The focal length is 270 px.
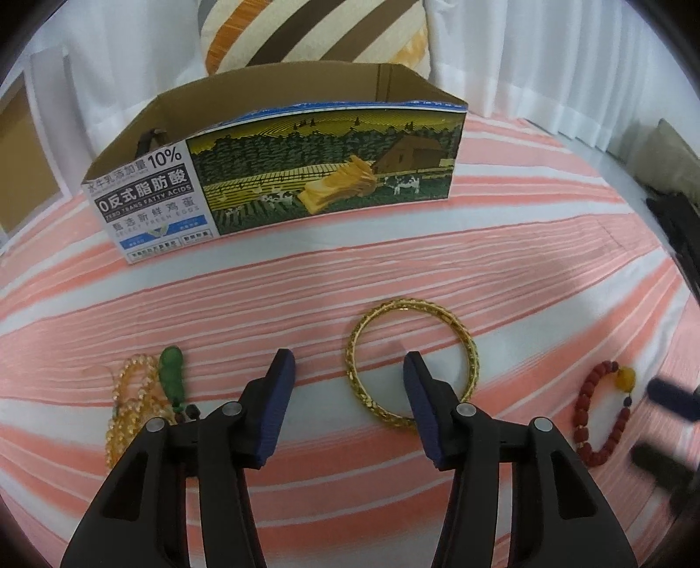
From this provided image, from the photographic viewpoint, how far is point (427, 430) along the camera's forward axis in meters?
0.08

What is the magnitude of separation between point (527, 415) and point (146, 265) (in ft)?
0.86

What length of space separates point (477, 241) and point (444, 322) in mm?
79

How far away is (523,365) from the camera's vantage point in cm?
12.2

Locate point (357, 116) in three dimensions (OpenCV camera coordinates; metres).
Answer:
(0.006, -0.100, 0.133)

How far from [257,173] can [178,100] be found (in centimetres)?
21.6

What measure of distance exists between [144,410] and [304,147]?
0.17 metres

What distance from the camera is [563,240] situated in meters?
0.19

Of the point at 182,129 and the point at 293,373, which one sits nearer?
the point at 293,373

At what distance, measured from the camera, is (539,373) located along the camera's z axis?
11.8 centimetres

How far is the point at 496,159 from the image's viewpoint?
11.03 inches

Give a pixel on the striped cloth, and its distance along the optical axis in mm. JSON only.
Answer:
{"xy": [306, 278], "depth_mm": 156}

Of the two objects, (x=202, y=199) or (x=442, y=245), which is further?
(x=442, y=245)

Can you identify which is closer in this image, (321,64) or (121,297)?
(121,297)

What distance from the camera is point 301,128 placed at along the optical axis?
0.431 feet

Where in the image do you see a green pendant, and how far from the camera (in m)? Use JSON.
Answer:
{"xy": [171, 373], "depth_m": 0.111}

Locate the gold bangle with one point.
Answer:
(351,357)

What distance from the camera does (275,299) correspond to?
0.15 meters

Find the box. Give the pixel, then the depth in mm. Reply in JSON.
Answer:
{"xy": [279, 174], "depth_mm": 152}

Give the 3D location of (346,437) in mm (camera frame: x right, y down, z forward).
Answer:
(0, 63, 104)

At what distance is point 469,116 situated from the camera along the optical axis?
1.311 ft
